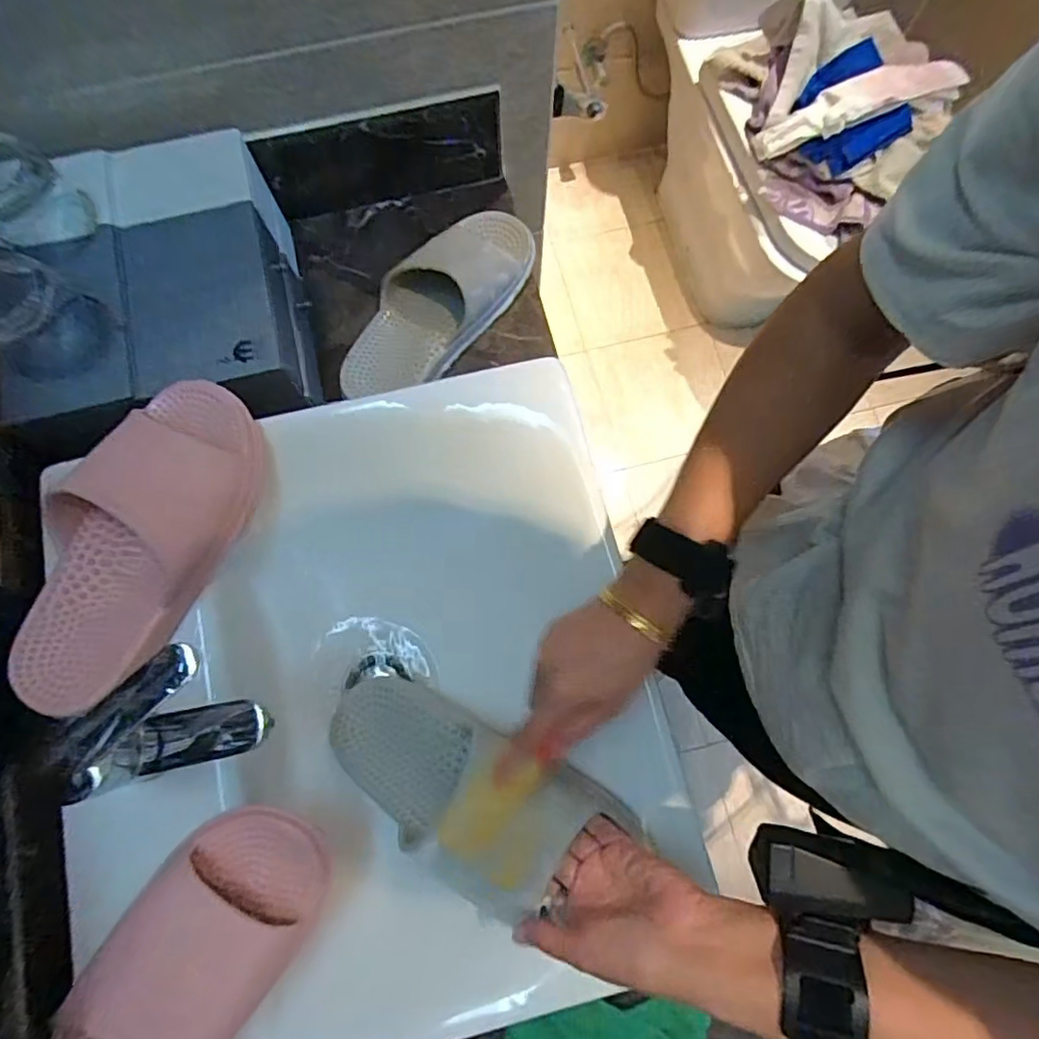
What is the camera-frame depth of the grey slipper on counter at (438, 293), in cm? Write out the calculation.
Opposite edges: (517, 218), (343, 399)
Actual size across the view ≈ 26.8 cm
Size in the image = √((517 - 343)² + (399 - 218)²) = 251 px
Focal length ≈ 600 px
Distance = focal length × actual size / size in the image = 600 × 26.8 / 251 = 64.1 cm
